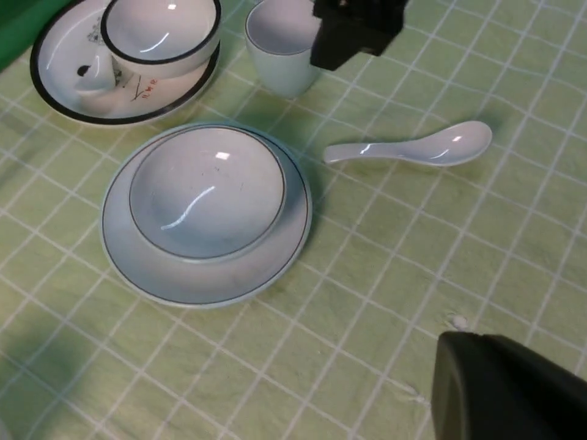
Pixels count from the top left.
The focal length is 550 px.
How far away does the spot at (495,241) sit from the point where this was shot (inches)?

Roughly 18.7 in.

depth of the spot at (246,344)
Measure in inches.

Roughly 17.0 in.

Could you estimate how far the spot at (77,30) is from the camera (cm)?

Roughly 57.4 cm.

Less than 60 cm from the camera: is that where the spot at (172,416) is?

Yes.

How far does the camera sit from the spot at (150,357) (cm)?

Roughly 42.8 cm.

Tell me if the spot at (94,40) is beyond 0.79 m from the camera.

No.

